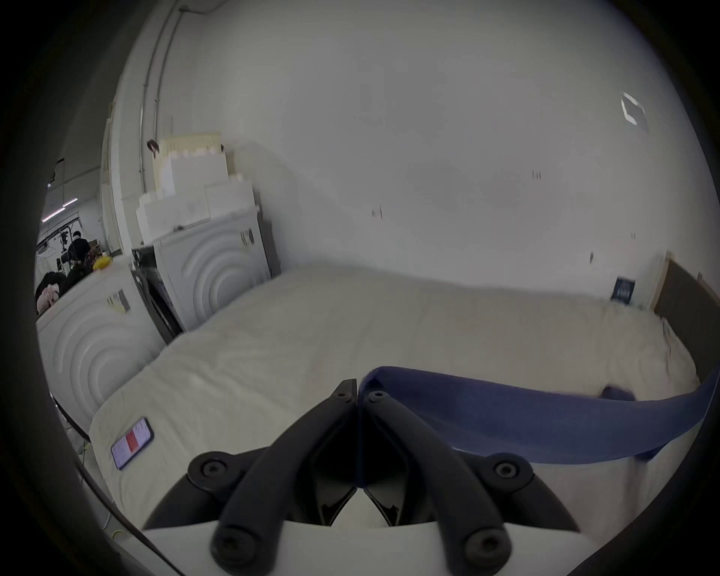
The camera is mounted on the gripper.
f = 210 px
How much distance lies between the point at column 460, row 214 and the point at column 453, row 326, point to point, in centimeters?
around 44.3 cm

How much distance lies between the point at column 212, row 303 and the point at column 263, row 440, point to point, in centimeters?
around 70.2 cm

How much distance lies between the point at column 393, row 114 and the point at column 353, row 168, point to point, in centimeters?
around 28.5 cm

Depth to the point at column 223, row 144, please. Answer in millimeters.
around 986 mm

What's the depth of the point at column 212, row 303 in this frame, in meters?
around 0.773 m

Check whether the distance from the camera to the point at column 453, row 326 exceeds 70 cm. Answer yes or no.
no

